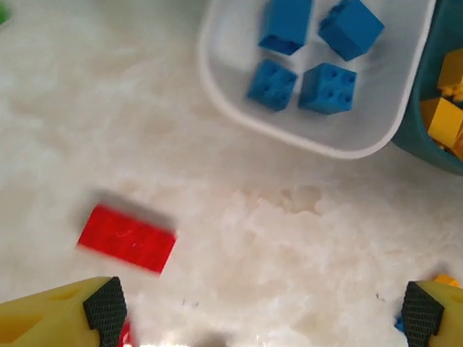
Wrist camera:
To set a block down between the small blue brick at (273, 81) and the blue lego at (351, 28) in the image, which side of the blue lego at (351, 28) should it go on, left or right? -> left
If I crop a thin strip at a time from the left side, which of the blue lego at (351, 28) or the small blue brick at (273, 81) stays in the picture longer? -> the blue lego
